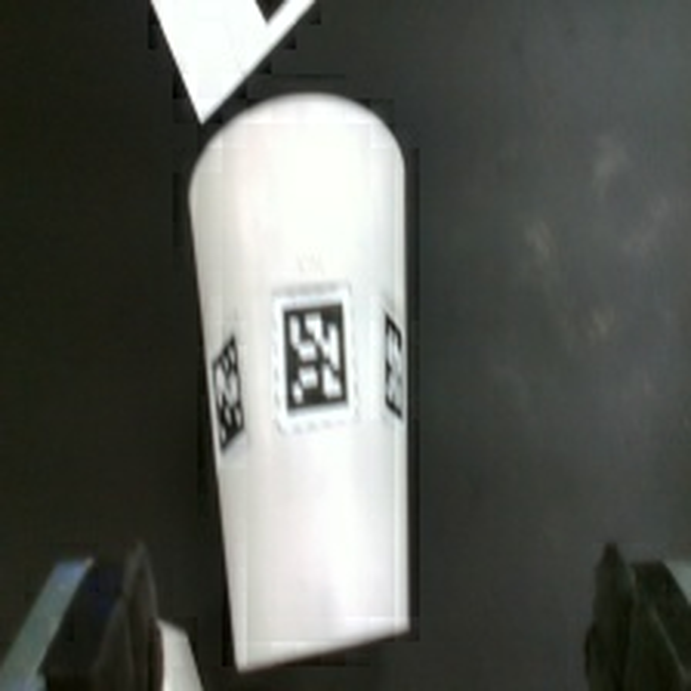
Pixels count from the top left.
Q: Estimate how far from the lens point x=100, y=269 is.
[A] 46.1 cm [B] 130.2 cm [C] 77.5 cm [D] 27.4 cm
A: [D]
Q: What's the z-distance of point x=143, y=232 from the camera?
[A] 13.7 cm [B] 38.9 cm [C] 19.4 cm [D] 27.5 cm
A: [D]
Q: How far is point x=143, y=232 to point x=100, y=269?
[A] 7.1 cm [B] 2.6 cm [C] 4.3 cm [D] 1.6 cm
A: [B]
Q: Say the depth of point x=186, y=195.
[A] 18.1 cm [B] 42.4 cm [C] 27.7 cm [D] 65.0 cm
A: [C]
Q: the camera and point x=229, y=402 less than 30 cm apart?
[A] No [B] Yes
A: [B]
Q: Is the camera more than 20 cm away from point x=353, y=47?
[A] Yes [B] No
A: [A]
